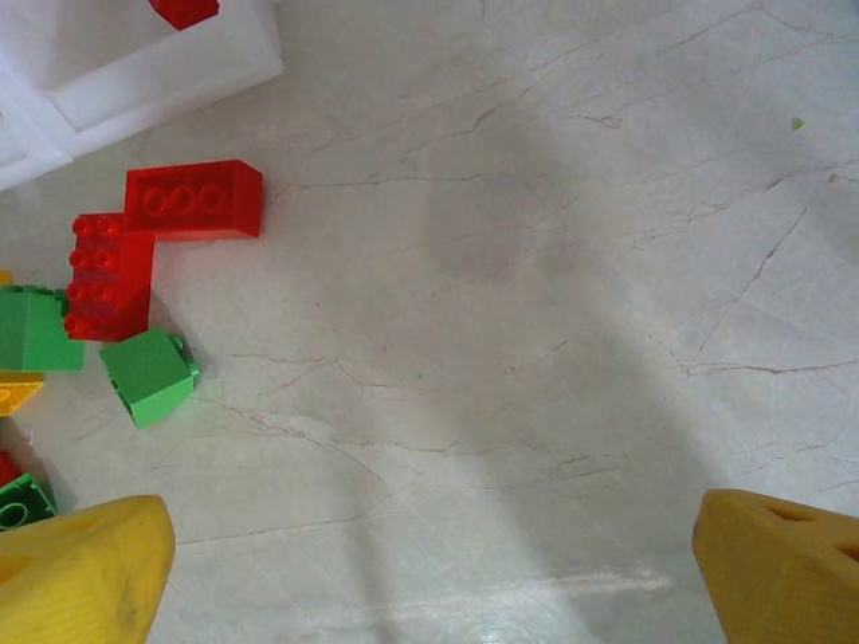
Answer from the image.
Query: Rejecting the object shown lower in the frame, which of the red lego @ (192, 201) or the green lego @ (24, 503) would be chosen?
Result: the red lego
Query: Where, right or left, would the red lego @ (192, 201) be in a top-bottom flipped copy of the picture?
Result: left
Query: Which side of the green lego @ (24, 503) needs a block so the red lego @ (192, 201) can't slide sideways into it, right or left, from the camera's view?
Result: right
